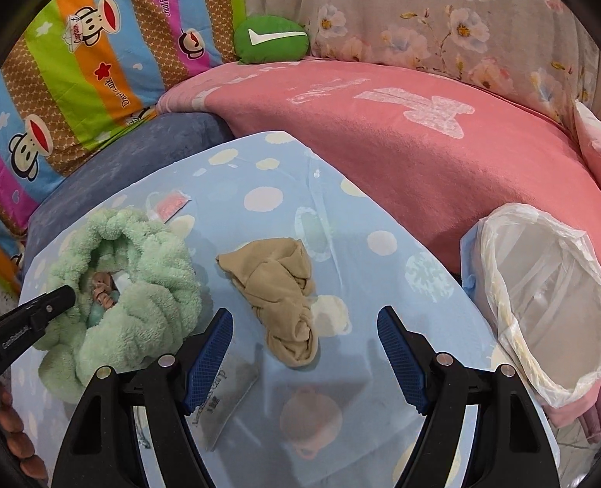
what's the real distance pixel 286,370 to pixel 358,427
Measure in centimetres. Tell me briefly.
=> approx 6.5 cm
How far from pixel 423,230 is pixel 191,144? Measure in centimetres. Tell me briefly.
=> About 59.5 cm.
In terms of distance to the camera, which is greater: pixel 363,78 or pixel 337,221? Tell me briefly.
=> Probably pixel 363,78.
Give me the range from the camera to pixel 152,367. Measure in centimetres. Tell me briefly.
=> Pixel 152,367 sits about 6.4 cm away.
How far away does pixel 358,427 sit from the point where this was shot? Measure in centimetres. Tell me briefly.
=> The depth is 11.8 cm.
